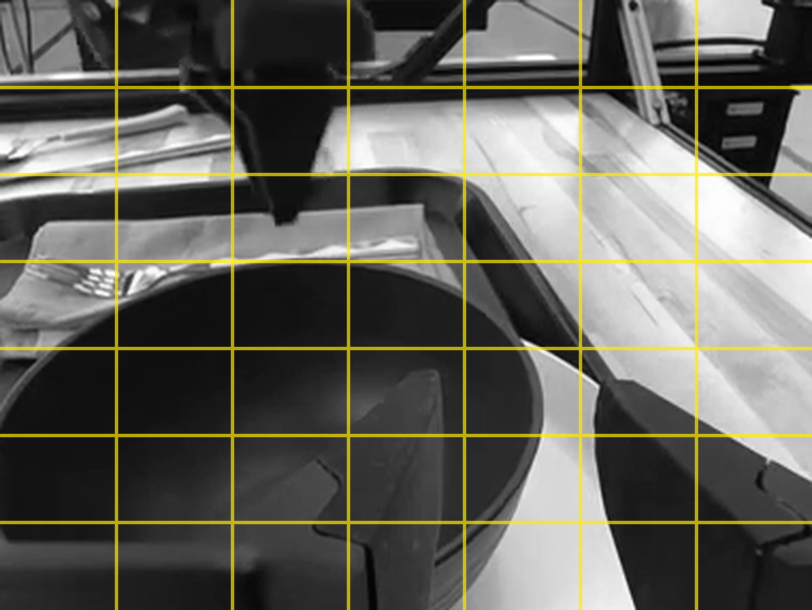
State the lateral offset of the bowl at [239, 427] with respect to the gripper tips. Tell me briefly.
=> For the bowl at [239, 427]: 0.095 meters left.
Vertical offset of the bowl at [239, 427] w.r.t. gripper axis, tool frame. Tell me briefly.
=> 0.089 meters down in the tool frame.
